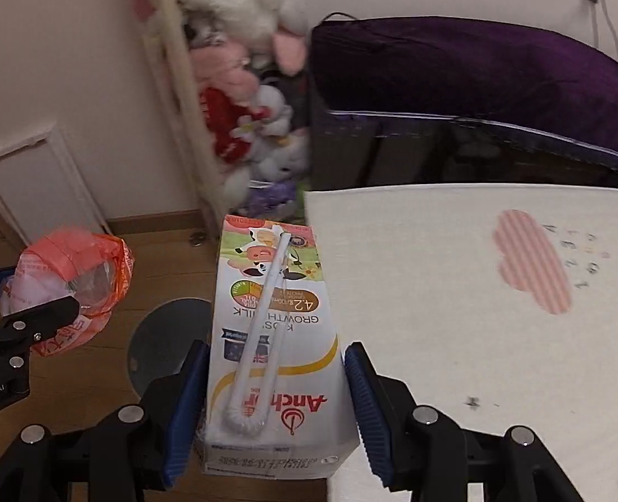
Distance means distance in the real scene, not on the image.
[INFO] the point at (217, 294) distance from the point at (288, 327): 0.030 metres
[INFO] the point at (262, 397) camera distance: 0.098 metres
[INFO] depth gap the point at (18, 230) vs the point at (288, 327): 0.809 metres
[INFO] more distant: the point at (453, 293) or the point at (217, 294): the point at (453, 293)
